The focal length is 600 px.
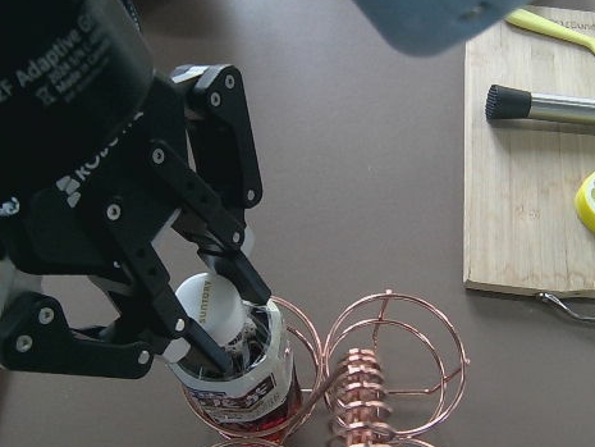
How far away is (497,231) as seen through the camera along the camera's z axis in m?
0.517

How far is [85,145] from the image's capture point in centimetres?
18.8

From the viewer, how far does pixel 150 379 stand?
0.471 meters

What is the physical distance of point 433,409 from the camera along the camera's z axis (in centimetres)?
45.9

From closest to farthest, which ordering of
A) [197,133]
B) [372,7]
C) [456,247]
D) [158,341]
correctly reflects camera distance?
[372,7]
[158,341]
[197,133]
[456,247]

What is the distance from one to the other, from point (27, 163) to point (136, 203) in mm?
46

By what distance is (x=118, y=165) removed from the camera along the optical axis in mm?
214

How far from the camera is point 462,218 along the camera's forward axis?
21.22 inches

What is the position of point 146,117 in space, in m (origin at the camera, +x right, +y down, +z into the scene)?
(-0.054, -0.038, 0.219)

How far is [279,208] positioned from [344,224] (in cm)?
6.1

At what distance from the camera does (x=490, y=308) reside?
19.61 inches

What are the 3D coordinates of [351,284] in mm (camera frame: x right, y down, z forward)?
(46, 53, 509)

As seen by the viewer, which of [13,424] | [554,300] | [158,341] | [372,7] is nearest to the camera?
[372,7]

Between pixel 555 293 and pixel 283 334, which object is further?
pixel 555 293

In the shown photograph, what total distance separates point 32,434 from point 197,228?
0.296 meters

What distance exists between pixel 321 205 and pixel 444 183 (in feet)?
0.387

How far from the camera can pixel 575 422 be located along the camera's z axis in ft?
1.488

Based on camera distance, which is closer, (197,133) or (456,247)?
(197,133)

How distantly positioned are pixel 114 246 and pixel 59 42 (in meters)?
0.073

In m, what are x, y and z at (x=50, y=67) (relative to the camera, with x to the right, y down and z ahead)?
(-0.070, -0.044, 0.173)

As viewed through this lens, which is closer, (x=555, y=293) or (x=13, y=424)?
(x=13, y=424)

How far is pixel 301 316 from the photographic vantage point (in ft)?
1.618

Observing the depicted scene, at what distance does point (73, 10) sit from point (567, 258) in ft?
1.477
